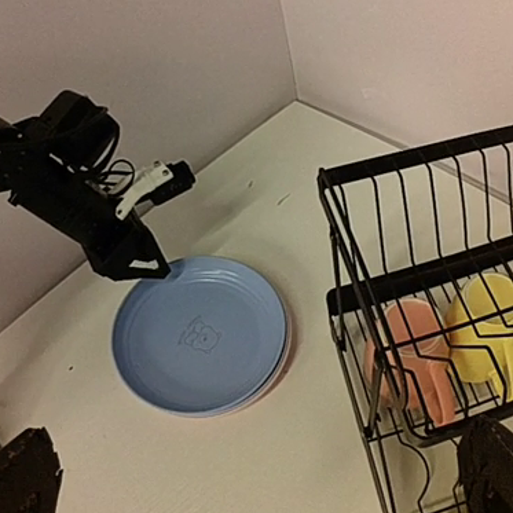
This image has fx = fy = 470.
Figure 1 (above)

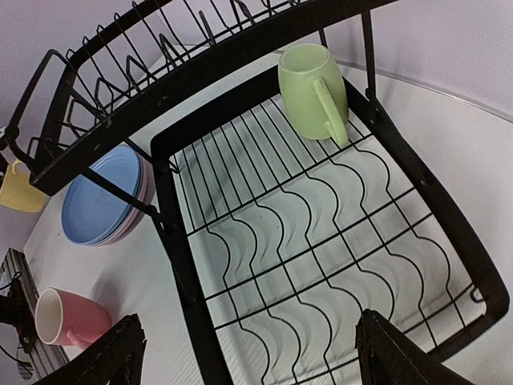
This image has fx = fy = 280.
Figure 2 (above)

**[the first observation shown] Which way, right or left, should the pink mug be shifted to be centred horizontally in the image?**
Left.

